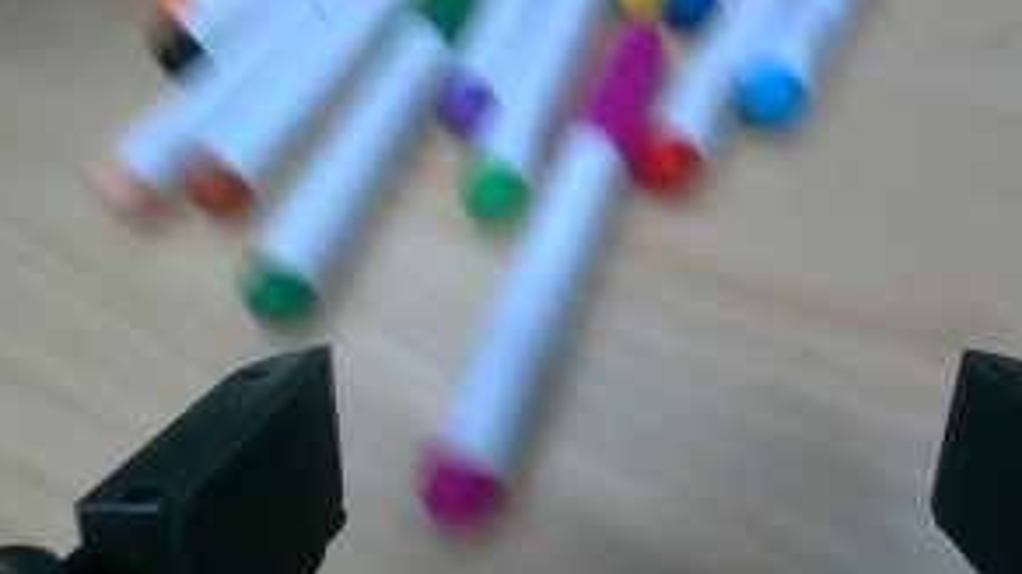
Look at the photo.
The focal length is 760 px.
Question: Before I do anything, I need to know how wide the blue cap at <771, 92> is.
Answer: 1.6 centimetres

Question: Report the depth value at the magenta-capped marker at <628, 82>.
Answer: 18.4 centimetres

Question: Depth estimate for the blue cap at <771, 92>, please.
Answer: 17.9 centimetres

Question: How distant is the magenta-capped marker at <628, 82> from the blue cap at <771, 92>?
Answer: 3.4 centimetres

